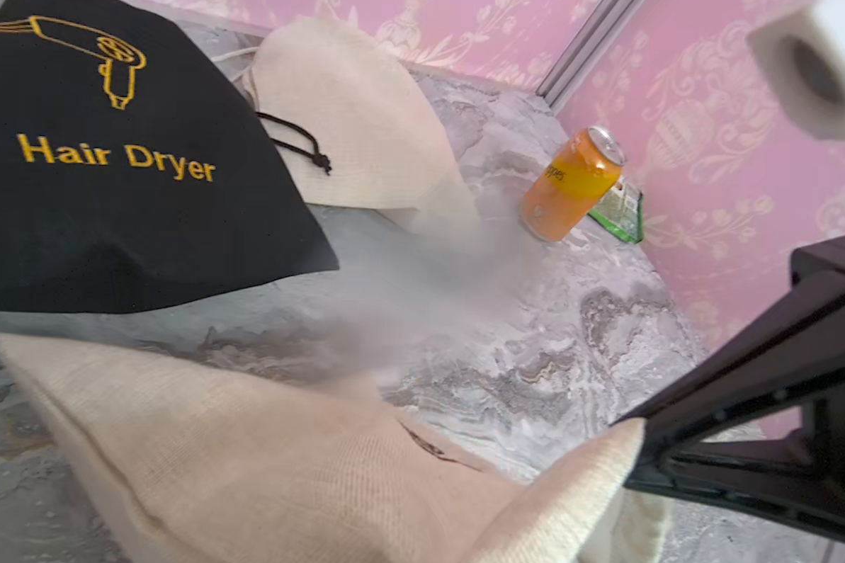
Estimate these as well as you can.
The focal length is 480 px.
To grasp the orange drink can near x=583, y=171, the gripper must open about 63 millimeters.
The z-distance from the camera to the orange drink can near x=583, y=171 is 486 millimeters.
